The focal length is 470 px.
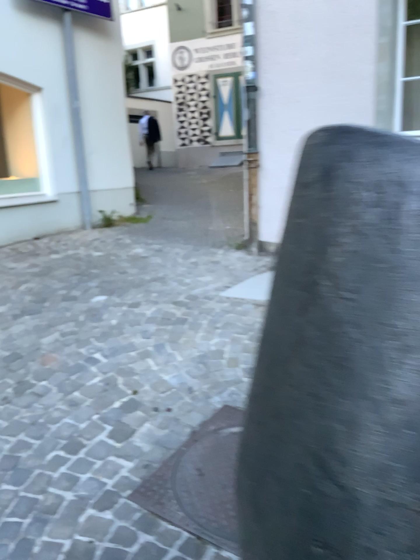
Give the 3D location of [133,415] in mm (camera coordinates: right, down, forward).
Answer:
(-329, 617, 2043)

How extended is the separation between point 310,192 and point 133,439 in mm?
1517

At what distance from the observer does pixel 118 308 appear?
3.08m

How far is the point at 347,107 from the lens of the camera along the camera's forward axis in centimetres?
375

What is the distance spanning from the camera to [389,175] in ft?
1.98

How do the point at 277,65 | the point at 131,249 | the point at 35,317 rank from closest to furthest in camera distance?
the point at 35,317
the point at 277,65
the point at 131,249

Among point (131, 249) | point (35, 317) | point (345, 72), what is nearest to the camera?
point (35, 317)

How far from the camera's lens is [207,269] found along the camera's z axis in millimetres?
3830

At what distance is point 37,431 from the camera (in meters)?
1.94

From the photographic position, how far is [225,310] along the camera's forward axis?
3000 millimetres

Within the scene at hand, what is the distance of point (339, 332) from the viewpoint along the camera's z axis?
0.63m

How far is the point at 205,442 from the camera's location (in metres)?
1.89

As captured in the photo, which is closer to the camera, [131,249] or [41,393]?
[41,393]

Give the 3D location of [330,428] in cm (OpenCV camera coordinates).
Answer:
(16, 20, 62)

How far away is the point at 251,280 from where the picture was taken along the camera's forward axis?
11.3 ft

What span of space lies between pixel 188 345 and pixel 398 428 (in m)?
2.08

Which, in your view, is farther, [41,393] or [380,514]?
[41,393]

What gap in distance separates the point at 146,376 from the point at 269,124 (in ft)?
8.93

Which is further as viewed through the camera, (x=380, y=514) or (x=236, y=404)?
(x=236, y=404)

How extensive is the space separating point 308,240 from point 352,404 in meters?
0.24

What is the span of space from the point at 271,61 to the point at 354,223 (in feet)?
12.5

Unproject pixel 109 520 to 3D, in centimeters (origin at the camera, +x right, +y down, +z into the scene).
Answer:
(-32, 80, 151)

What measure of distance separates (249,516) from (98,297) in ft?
8.75
